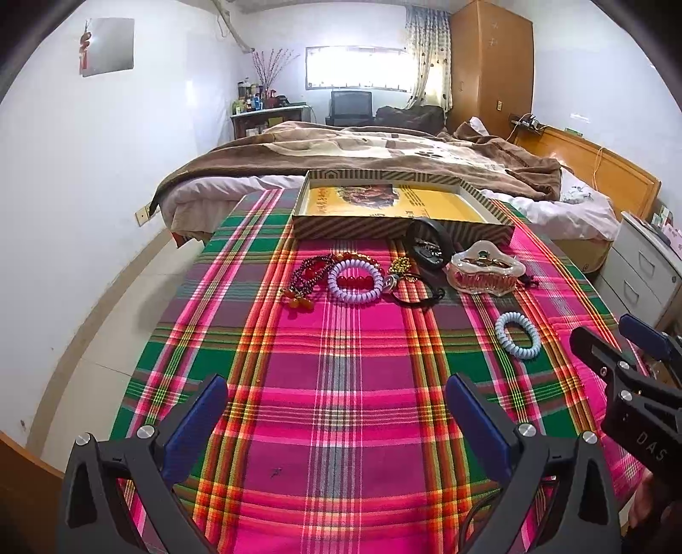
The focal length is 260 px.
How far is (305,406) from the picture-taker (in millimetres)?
169

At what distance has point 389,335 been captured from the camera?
0.717 ft

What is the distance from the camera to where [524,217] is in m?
0.435

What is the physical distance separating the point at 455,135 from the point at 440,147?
25.41 inches

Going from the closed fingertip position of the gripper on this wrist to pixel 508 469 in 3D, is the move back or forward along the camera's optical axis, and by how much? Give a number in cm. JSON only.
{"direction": "back", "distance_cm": 7.9}

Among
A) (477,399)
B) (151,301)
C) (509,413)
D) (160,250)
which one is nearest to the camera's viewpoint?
(477,399)

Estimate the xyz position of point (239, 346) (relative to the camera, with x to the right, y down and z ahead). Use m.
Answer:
(-0.084, 0.041, 0.209)

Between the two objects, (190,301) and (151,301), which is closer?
(190,301)

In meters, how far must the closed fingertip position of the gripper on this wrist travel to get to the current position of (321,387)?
0.061

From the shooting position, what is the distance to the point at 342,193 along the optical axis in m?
0.464

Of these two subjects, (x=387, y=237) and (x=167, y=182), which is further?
(x=167, y=182)

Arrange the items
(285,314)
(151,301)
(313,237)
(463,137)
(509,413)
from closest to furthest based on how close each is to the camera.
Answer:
(509,413), (285,314), (313,237), (151,301), (463,137)

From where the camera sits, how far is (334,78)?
2082mm

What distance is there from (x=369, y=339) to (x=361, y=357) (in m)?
0.020

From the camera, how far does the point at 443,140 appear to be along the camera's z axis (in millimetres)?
1658

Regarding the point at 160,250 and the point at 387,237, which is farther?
the point at 160,250

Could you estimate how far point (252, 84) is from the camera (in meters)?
1.990

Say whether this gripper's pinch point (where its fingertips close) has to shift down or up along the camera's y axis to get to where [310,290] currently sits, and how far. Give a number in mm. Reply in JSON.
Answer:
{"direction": "up", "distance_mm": 42}

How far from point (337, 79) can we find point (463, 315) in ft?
9.866

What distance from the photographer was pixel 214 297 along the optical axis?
0.838 ft

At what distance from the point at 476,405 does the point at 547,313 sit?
244mm

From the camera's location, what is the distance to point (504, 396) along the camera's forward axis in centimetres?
16.7

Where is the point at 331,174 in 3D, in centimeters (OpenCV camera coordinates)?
(-1.3, -24.9, 49.1)

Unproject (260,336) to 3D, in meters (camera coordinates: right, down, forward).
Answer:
(-0.067, 0.033, 0.218)

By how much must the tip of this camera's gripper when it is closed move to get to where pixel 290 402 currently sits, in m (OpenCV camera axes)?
(-0.033, 0.038, 0.041)

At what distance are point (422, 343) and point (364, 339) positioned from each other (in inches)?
1.95

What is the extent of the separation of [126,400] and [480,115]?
2505mm
